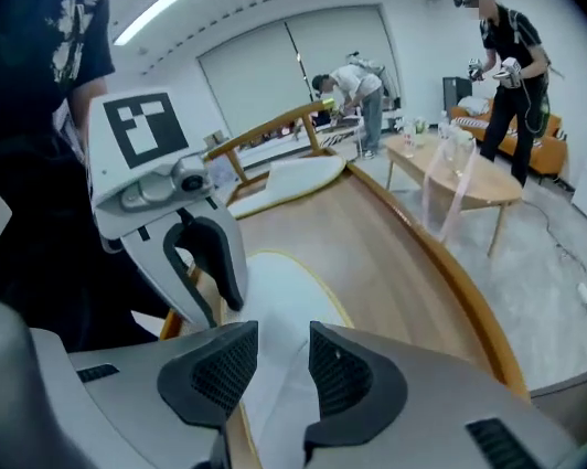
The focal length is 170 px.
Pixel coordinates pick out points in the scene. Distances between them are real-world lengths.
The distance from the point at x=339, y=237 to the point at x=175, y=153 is 17.1 cm.
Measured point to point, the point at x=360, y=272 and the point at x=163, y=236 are 16.5 cm apart.
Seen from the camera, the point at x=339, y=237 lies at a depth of 18.4 cm.
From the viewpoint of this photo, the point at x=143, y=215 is 9.5 cm away.
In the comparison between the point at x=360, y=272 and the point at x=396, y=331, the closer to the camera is the point at x=396, y=331.
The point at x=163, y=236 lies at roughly 10.5 cm from the camera.
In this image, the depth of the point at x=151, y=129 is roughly 7.9 cm.
